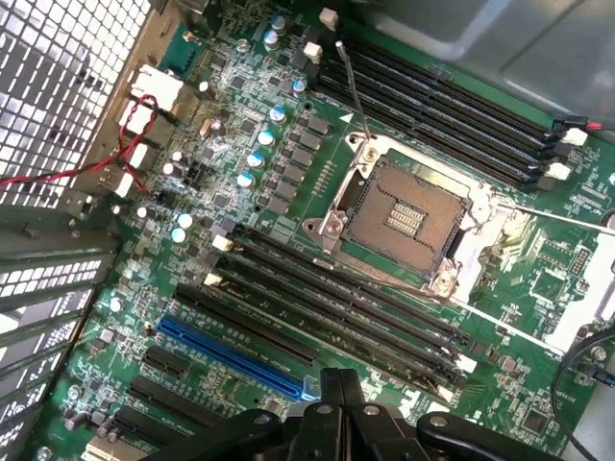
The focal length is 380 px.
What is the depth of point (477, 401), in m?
0.22
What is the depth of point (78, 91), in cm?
16.6
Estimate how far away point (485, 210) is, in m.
0.22
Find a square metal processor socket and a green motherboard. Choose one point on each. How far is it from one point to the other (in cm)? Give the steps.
Square metal processor socket: at (406, 218), depth ≈ 22.0 cm
Green motherboard: at (530, 278), depth ≈ 21.9 cm
Offset across the image ≈ 8.1 cm
Depth offset = 22.0 - 21.9 = 0.1 cm
Straight-line distance = √(offset across the image² + depth offset²) = √(8.1² + 0.1²) = 8.1 cm
